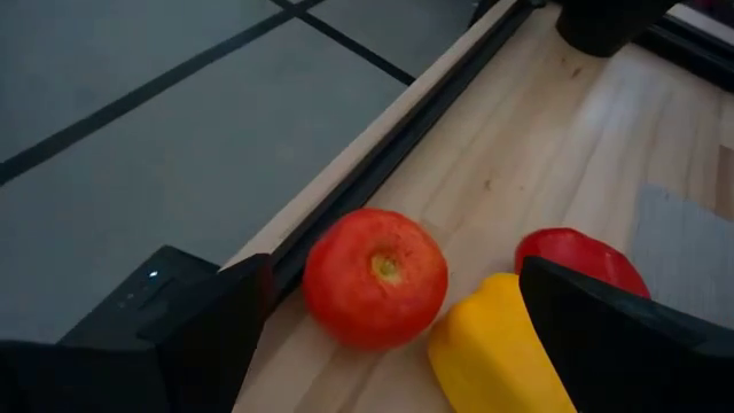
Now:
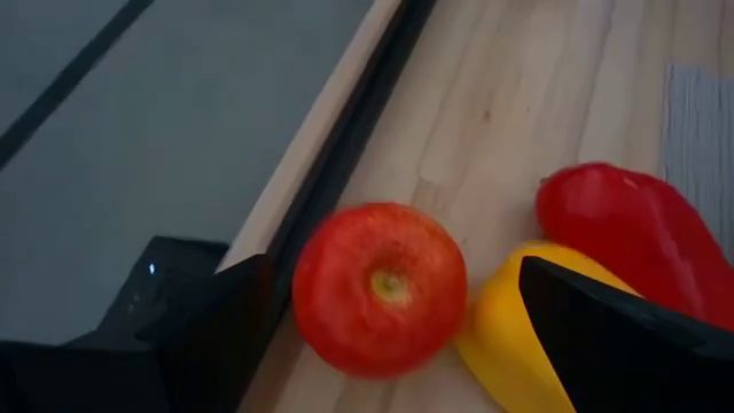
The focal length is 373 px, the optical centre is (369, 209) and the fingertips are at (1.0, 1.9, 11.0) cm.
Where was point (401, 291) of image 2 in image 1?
[394, 275]
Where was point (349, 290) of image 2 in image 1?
[354, 263]
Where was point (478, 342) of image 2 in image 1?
[448, 341]
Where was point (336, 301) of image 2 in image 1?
[343, 269]
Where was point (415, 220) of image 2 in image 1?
[415, 227]
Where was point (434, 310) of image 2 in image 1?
[416, 295]
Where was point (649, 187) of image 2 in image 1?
[608, 253]
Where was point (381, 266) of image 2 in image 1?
[381, 253]
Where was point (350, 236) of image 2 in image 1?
[364, 224]
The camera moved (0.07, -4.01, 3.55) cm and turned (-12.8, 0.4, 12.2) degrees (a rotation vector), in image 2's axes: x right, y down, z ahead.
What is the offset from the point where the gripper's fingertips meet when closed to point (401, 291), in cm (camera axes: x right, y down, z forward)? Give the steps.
Match in image 1: (394, 275)
Lens distortion: small
With the camera's turn undone = (394, 275) rotated by (12.8, -0.4, -12.2) degrees = (396, 185)
Parallax in y = 185 − 291 = -106 px
Pixels from centre = 185 − 209 = -24 px
Depth = (focal length × move down − pixels from centre × move ahead) ÷ parallax = (373 × (-4.01) − (-24) × 3.55) ÷ (-106) = (-1495.73 − (-85.2)) ÷ (-106) = -1410.53 ÷ (-106) = 13.3 cm
Right of the camera = (x − centre x) × depth ÷ focal length = (401 − 369) × 13.3 ÷ 373 = 1.1 cm
Down from the camera = (y − centre y) × depth ÷ focal length = (291 − 209) × 13.3 ÷ 373 = 2.9 cm
From the fingertips = (right, down, depth) − fingertips = (1.1, 2.9, 13.3) − (1.0, 1.9, 11.0) = (0.1, 1.0, 2.3) cm
Is that point where the fingertips would close? no
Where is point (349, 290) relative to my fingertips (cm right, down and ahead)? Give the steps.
Match in image 1: (354, 263)
Lens distortion: small
With the camera's turn undone = (354, 263) rotated by (12.8, -0.4, -12.2) degrees = (354, 182)
Parallax in y = 182 − 290 = -108 px
Pixels from centre = 182 − 209 = -27 px
Depth = (focal length × move down − pixels from centre × move ahead) ÷ parallax = (373 × (-4.01) − (-27) × 3.55) ÷ (-108) = (-1495.73 − (-95.85)) ÷ (-108) = -1399.88 ÷ (-108) = 13.0 cm
Right of the camera = (x − centre x) × depth ÷ focal length = (349 − 369) × 13.0 ÷ 373 = -0.7 cm
Down from the camera = (y − centre y) × depth ÷ focal length = (290 − 209) × 13.0 ÷ 373 = 2.8 cm
From the fingertips = (right, down, depth) − fingertips = (-0.7, 2.8, 13.0) − (1.0, 1.9, 11.0) = (-1.7, 0.9, 2.0) cm
Is that point where the fingertips would close? no
